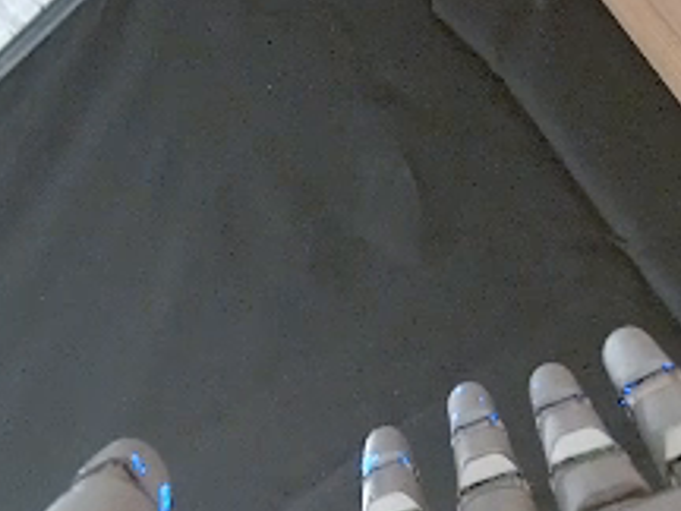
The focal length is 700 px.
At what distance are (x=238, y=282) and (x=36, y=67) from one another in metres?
0.436

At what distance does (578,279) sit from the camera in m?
0.452

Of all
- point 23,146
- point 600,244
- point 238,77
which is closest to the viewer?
point 600,244

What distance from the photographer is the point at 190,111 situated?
0.706m

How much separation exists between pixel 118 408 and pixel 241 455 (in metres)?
0.135

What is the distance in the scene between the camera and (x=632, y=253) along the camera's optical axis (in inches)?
17.54

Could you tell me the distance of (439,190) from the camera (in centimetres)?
53.2

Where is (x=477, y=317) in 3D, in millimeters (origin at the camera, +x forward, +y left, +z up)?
(473, -95, -40)

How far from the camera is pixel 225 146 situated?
661 millimetres

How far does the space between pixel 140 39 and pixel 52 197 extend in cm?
17.9

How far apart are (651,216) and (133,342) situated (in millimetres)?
421

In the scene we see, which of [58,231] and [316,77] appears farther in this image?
[58,231]

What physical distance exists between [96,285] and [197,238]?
0.111m

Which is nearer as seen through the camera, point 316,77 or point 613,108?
point 613,108

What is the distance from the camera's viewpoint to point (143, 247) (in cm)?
65.6

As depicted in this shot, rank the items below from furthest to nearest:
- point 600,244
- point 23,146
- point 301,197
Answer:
point 23,146, point 301,197, point 600,244

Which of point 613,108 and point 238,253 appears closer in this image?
point 613,108

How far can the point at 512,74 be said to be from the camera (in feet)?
1.797

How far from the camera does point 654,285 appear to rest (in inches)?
16.91

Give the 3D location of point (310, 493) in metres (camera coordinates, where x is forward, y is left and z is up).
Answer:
(0.470, 0.020, -0.152)

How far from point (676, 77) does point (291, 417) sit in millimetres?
333

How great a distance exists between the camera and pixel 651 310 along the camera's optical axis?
1.390 ft

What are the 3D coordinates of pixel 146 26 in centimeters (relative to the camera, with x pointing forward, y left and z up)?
(79.6, 20.0, 21.4)
